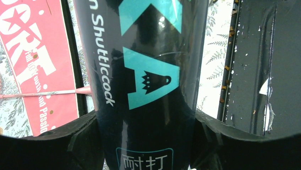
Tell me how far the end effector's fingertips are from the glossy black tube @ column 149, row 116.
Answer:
7.8 cm.
